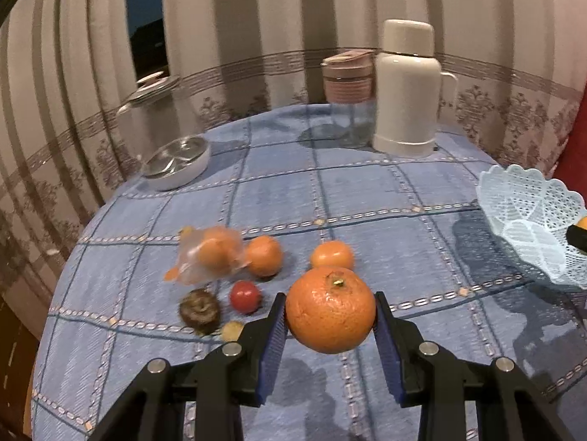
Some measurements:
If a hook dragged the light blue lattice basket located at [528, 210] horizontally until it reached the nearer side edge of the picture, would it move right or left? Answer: right
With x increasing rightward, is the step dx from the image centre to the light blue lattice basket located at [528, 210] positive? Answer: yes
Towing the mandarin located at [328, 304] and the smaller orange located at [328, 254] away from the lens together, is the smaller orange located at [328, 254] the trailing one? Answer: no
